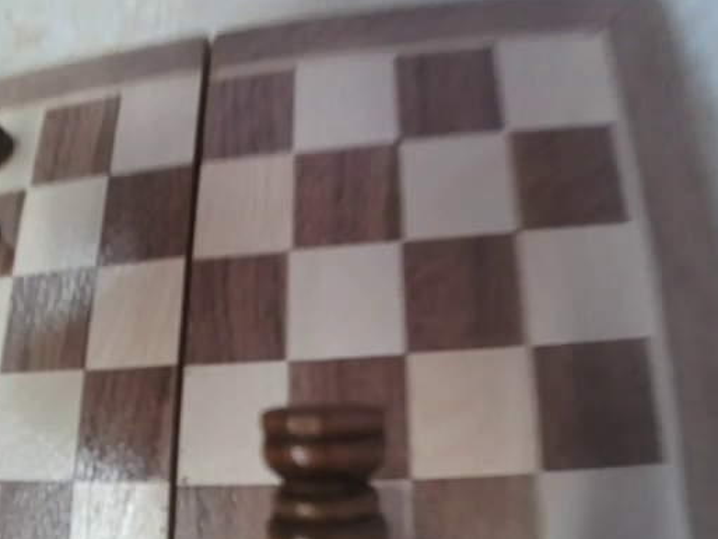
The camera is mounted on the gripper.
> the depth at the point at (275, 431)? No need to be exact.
9 cm
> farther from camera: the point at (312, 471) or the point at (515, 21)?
The point at (515, 21)
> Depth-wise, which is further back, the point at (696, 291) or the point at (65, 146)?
The point at (65, 146)
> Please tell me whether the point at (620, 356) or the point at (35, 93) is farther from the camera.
The point at (35, 93)
